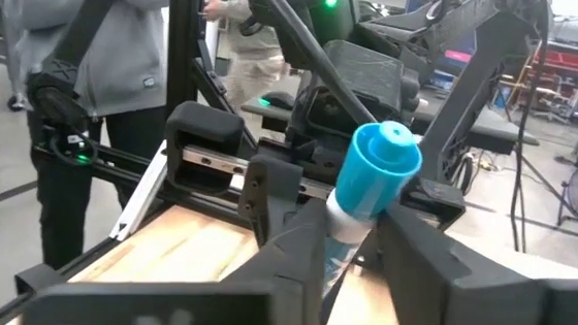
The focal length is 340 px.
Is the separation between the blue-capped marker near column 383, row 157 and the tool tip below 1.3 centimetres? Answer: no
